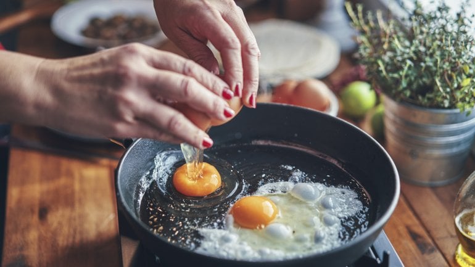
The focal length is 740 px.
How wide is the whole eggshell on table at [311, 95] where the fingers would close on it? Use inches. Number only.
2
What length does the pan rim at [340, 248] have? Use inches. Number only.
10
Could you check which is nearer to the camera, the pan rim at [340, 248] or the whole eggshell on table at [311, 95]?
pan rim
